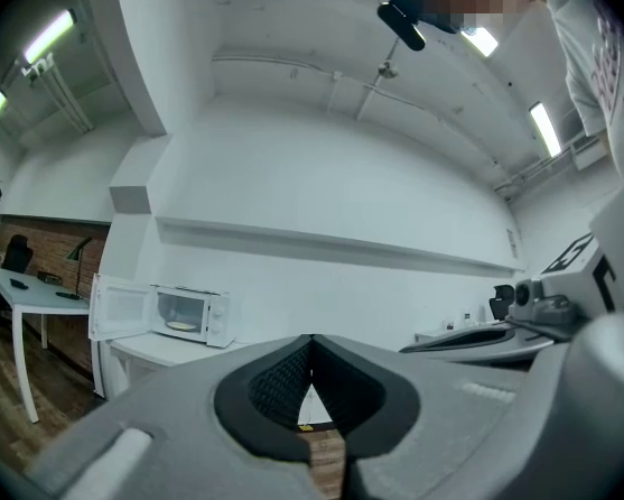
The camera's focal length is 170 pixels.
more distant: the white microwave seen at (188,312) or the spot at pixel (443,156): The spot at pixel (443,156)
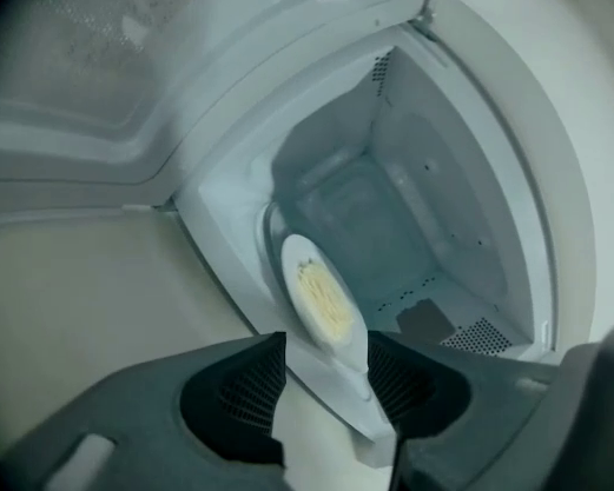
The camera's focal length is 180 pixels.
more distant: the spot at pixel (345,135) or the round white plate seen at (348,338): The spot at pixel (345,135)
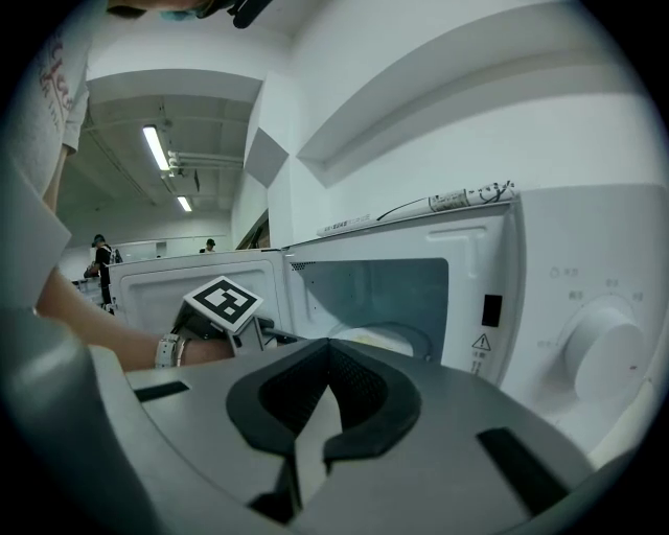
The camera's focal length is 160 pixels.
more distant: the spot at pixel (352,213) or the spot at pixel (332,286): The spot at pixel (352,213)
